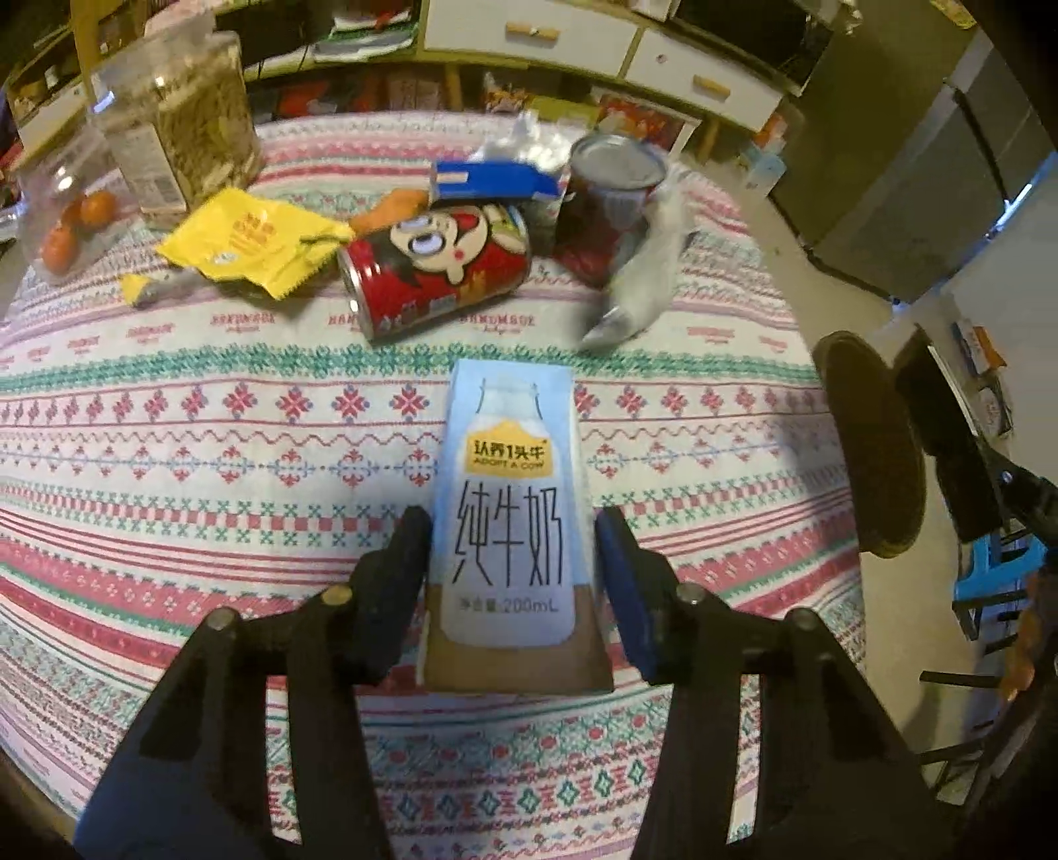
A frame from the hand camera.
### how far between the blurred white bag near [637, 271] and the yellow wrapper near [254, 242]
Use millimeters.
About 200 mm

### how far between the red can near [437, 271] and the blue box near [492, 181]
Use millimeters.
About 54 mm

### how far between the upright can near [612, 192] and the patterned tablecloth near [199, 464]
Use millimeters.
About 229 mm

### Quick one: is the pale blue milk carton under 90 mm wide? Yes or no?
Yes

